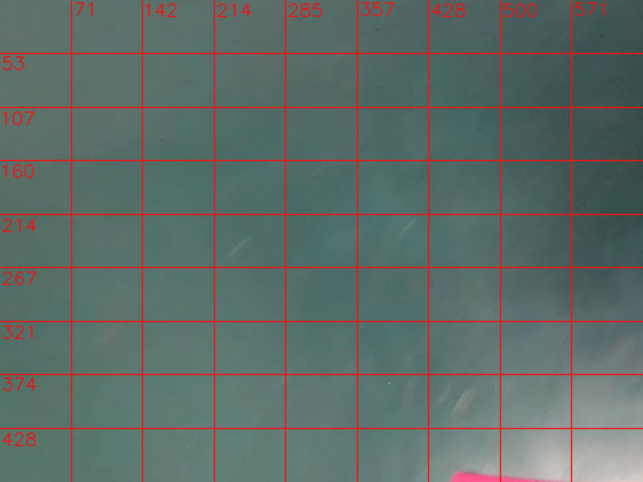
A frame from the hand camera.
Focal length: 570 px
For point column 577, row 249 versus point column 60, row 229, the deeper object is point column 60, row 229.
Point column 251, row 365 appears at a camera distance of 21 centimeters.
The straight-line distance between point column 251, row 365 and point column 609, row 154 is 13 centimeters.
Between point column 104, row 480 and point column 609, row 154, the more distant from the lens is point column 104, row 480.
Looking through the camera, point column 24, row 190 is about 25 centimeters away.
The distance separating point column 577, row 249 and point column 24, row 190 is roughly 20 centimeters.
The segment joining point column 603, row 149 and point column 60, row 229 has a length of 19 centimeters.
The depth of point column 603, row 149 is 13 centimeters.
